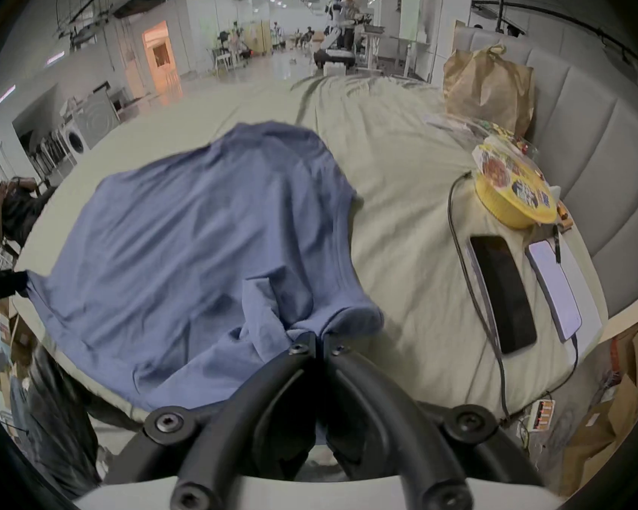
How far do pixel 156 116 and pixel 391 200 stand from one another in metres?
1.079

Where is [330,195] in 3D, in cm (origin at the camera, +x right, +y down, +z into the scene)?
(1.6, -8.0, 28.3)

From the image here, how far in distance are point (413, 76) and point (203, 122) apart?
12.761ft

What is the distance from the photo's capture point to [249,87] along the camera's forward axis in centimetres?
68.0

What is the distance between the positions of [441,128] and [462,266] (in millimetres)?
399

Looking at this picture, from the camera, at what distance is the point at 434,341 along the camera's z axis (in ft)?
0.609

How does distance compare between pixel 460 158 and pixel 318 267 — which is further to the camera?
pixel 460 158

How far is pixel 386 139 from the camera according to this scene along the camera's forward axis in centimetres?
37.9

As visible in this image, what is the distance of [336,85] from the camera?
2.022ft

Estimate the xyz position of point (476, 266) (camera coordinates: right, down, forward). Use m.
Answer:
(0.197, 0.017, 0.222)

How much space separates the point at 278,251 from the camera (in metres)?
0.237

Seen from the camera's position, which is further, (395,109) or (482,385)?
(395,109)

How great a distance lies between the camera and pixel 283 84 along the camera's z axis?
0.648 metres

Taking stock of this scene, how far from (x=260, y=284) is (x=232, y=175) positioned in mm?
223

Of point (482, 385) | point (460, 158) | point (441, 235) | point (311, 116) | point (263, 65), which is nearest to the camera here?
point (482, 385)

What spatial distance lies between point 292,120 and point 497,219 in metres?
0.476

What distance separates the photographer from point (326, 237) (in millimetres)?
255

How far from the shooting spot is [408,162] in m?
0.338

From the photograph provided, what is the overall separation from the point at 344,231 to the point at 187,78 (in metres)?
7.090

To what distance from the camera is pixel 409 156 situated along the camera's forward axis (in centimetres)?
34.9

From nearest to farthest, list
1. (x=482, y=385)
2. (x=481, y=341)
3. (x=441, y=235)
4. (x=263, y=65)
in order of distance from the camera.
(x=482, y=385) < (x=481, y=341) < (x=441, y=235) < (x=263, y=65)

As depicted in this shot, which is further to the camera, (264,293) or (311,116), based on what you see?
(311,116)

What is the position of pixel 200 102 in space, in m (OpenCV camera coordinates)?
(-0.490, -0.616, 0.635)
